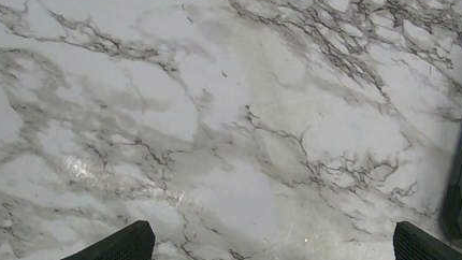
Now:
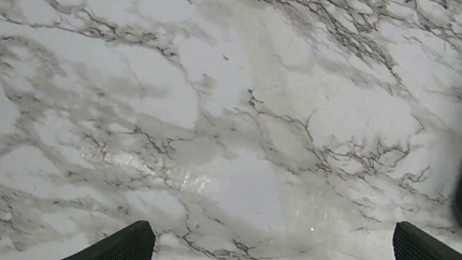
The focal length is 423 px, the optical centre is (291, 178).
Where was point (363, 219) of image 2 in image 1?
[355, 231]
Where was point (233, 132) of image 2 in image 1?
[231, 145]
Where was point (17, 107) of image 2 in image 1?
[21, 117]
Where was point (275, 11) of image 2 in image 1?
[272, 32]
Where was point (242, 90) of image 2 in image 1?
[239, 106]
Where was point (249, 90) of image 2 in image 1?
[246, 106]
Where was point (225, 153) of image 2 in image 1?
[222, 165]
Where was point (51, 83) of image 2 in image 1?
[55, 94]
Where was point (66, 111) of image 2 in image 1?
[69, 121]
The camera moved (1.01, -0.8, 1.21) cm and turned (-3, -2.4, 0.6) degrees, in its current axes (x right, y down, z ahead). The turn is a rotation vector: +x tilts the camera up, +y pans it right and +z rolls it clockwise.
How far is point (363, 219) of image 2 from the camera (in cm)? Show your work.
Same point in image 1: (355, 231)
Lens distortion: small
Without the rotation = (355, 231) rotated by (3, 2.4, -0.6) degrees = (373, 208)
Disparity in y = 208 - 219 = -11 px
Pixels from centre = 208 - 178 = 30 px
Depth = (focal length * move down - pixels from centre * move ahead) / disparity = (423 * (-0.8) - 30 * 1.21) / (-11) = (-338.4 - 36.3) / (-11) = -374.7 / (-11) = 34.1 cm
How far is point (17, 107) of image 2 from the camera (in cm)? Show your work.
Same point in image 1: (21, 117)
Lens distortion: small
Without the rotation = (21, 117) rotated by (3, 2.4, -0.6) degrees = (42, 99)
Disparity in x = 42 - 17 = 25 px
Pixels from centre = 42 - 291 = -249 px
Depth = (focal length * move right - pixels from centre * move ahead) / disparity = (423 * 1.01 - (-249) * 1.21) / 25 = (427.23 - (-301.29)) / 25 = 728.52 / 25 = 29.1 cm
